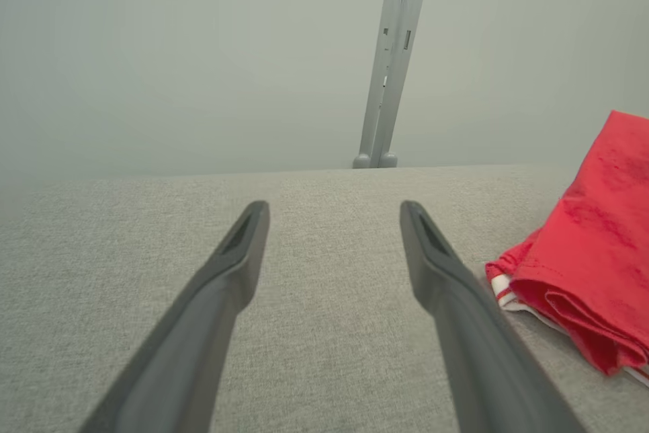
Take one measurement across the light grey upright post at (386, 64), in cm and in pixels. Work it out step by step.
Actual span ≈ 7.5 cm
Edge pixels: (373, 62), (408, 68)
Apparent span = √((408 − 373)² + (68 − 62)²) = 36 px
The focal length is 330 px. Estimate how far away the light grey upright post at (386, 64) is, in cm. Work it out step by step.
Depth = focal length × actual span / apparent span = 330 × 7.5 / 36 = 68.8 cm
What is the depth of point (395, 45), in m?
0.64
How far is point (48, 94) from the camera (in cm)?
53.4
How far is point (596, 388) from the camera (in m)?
0.18
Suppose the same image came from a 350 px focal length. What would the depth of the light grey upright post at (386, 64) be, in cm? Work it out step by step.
Depth = focal length × actual span / apparent span = 350 × 7.5 / 36 = 72.9 cm
